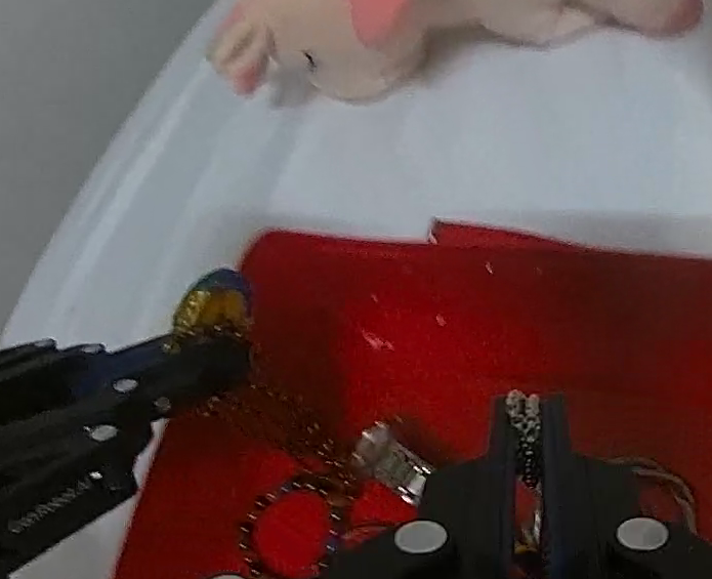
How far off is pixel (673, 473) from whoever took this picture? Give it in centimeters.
Depth: 20.4 centimeters.
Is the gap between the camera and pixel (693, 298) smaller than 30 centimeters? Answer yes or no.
Yes
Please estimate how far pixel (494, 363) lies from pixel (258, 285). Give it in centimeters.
Roughly 11.5 centimeters in a straight line.
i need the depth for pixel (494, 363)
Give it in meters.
The depth is 0.271 meters.
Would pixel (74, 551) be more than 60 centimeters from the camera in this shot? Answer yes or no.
No
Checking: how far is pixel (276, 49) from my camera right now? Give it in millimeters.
Looks like 371 millimeters.
